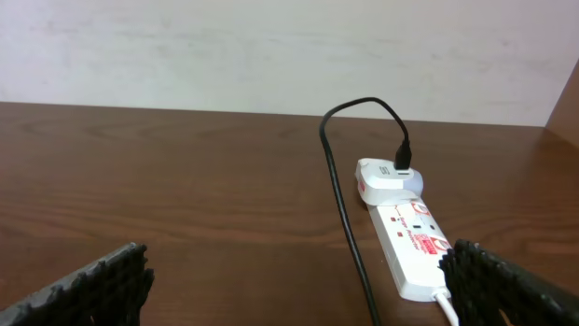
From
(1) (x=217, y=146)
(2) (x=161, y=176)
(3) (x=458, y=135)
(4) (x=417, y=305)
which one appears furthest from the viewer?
(3) (x=458, y=135)

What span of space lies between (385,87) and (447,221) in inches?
12.70

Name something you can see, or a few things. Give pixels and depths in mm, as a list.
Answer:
- white adapter (386, 177): 340 mm

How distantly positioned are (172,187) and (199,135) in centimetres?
15.0

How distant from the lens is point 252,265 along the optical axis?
295 mm

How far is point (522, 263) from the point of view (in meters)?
0.32

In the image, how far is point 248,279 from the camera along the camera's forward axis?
282mm

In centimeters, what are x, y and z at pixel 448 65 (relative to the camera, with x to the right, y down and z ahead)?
(30.8, -18.9, 58.2)

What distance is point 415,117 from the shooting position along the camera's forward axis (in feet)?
2.09

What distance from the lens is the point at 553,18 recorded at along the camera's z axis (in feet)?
1.78

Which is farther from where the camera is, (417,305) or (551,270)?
(551,270)

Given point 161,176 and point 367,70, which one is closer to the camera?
point 161,176

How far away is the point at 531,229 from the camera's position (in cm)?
36.4

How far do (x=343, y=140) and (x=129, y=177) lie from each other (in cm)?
33.7

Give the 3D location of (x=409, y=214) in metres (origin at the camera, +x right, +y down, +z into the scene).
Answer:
(0.131, 0.056, 0.328)

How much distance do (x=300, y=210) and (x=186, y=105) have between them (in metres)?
0.37

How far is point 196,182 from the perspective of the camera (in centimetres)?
40.9

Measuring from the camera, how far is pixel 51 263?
0.29 metres
